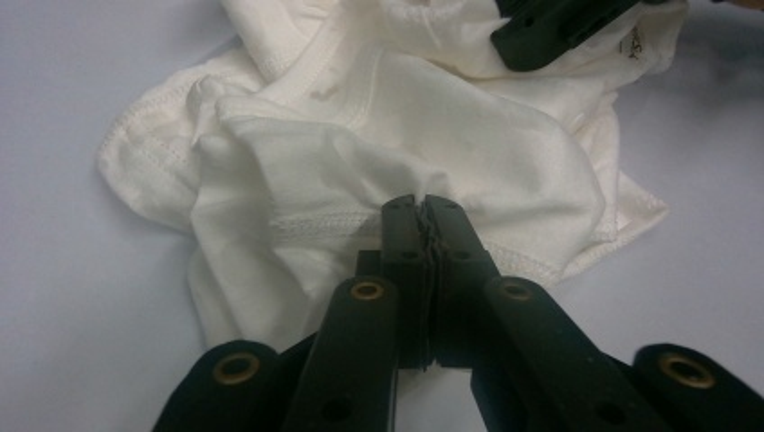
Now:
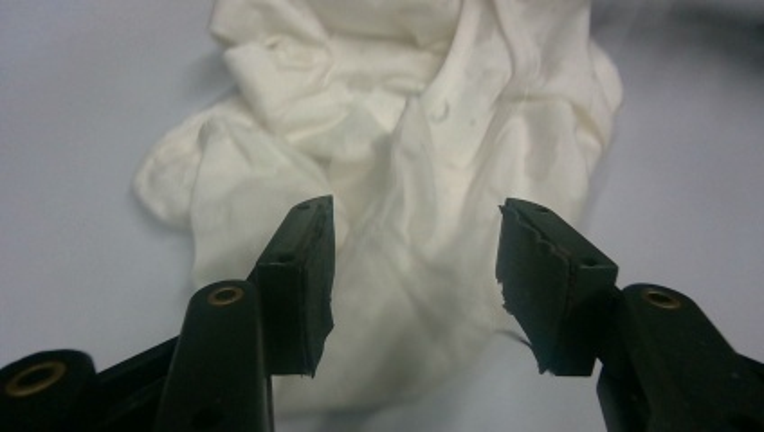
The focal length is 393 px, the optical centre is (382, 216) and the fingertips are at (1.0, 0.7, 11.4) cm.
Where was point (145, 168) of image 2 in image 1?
[113, 139]
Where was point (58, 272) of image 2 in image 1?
out of view
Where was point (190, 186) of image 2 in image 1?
[175, 168]
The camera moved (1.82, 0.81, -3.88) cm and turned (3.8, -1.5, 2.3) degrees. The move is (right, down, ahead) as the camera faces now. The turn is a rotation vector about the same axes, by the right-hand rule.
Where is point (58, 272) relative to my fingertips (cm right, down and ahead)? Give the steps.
Match in image 1: out of view, so can't triangulate
Depth ≈ 15.3 cm
Right of the camera ≈ -12.8 cm
Down from the camera ≈ 2.2 cm
Offset = (right, down, depth) - fingertips = (-12.8, 2.2, 15.3) - (1.0, 0.7, 11.4) = (-13.8, 1.5, 3.9) cm
Between the fingers? no
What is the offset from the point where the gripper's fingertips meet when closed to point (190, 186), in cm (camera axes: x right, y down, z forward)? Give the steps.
Match in image 1: (175, 168)
Lens distortion: small
With the camera's turn undone = (175, 168) rotated by (-3.8, 1.5, -2.3) degrees = (188, 203)
Disparity in y = 203 - 186 = 17 px
Pixels from centre = 203 - 216 = -13 px
Depth = (focal length * move down - pixels from centre * move ahead) / disparity = (393 * 0.81 - (-13) * (-3.88)) / 17 = (318.33 - 50.44) / 17 = 267.89 / 17 = 15.8 cm
Right of the camera = (x - centre x) * depth / focal length = (190 - 382) * 15.8 / 393 = -7.7 cm
Down from the camera = (y - centre y) * depth / focal length = (186 - 216) * 15.8 / 393 = -1.2 cm
Offset = (right, down, depth) - fingertips = (-7.7, -1.2, 15.8) - (1.0, 0.7, 11.4) = (-8.7, -1.9, 4.4) cm
Between the fingers? no
